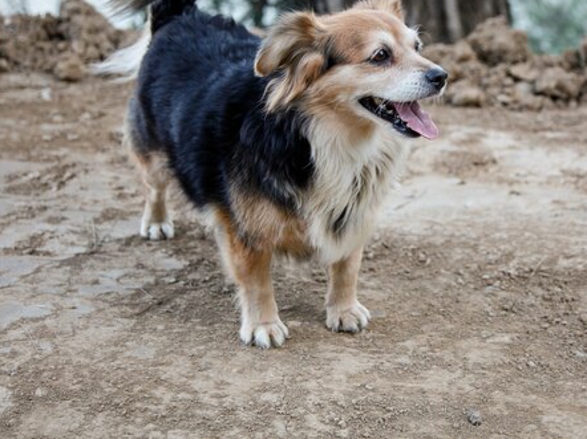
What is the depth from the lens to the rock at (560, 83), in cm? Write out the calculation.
Opposite edges: (537, 76), (580, 90)
Real span across the view ≈ 33.1 cm
Span in the image = sqrt((580 - 537)^2 + (90 - 76)^2) = 45 px
Focal length ≈ 910 px
Distance from the camera = focal length * real span / span in the image = 910 * 33.1 / 45 = 669.4 cm
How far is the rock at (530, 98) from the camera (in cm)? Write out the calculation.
Opposite edges: (515, 83), (543, 108)
Real span across the view ≈ 27.2 cm
Span in the image = sqrt((543 - 515)^2 + (108 - 83)^2) = 38 px
Distance from the camera = focal length * real span / span in the image = 910 * 27.2 / 38 = 651.4 cm
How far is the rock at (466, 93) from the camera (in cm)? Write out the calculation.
Opposite edges: (446, 94), (485, 94)
Real span across the view ≈ 27.6 cm
Span in the image = 485 - 446 = 39 px
Distance from the camera = focal length * real span / span in the image = 910 * 27.6 / 39 = 644.0 cm
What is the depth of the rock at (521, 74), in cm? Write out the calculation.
Opposite edges: (507, 68), (539, 75)
Real span across the view ≈ 23.9 cm
Span in the image = sqrt((539 - 507)^2 + (75 - 68)^2) = 33 px
Distance from the camera = focal length * real span / span in the image = 910 * 23.9 / 33 = 659.1 cm
